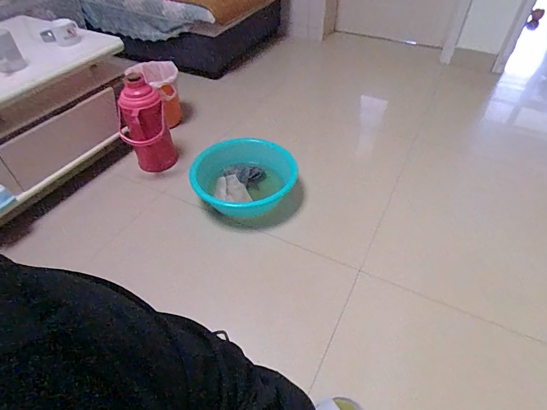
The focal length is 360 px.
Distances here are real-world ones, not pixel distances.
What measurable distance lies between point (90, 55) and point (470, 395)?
1638 millimetres

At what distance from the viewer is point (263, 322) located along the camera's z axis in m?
1.095

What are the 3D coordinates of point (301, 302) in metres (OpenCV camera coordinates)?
(0.087, 0.304, 1.105)

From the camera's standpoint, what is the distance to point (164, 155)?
5.053ft

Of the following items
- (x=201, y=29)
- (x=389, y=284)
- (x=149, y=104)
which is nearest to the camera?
(x=389, y=284)

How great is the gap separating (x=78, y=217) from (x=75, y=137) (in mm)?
310

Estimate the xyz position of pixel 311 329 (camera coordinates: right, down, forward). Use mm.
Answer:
(111, 369, 1049)

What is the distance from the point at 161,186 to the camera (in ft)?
4.774

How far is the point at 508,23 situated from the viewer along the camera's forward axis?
6.312 feet

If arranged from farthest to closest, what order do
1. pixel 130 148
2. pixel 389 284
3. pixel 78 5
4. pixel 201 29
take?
pixel 78 5, pixel 201 29, pixel 130 148, pixel 389 284

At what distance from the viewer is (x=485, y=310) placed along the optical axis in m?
1.078

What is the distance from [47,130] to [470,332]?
61.22 inches

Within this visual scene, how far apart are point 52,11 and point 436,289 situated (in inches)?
89.02

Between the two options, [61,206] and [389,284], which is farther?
[61,206]

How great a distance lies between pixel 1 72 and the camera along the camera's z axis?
1.101m

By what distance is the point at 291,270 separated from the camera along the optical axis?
116.4cm

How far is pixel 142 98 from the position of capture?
4.216 feet

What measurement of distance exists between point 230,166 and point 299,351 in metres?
0.744

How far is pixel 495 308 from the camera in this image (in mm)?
1087

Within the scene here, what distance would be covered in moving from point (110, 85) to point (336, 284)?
1.085 m

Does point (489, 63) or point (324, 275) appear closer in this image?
point (324, 275)

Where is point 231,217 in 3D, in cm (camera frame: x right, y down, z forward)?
(-15.2, 4.6, 129.4)

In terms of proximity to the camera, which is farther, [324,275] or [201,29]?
[201,29]
